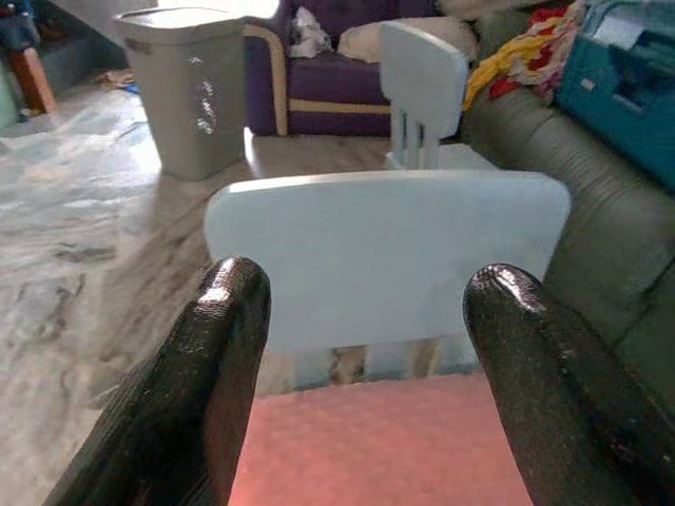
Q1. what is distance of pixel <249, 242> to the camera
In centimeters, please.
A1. About 39.6 centimetres

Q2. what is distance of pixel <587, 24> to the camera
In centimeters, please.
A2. About 109.0 centimetres

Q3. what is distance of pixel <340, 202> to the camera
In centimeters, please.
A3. About 39.9 centimetres

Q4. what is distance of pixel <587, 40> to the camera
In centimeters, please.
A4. About 108.2 centimetres

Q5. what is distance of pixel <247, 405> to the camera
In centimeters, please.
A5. About 8.3 centimetres

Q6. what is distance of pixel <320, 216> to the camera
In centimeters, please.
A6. About 40.0 centimetres

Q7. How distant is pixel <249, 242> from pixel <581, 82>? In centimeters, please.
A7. About 108.1 centimetres

